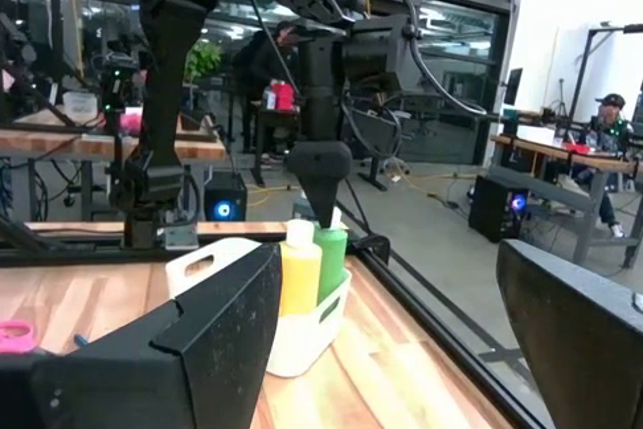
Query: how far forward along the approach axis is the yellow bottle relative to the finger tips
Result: 29.2 cm
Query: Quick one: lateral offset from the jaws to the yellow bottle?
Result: 7.1 cm left
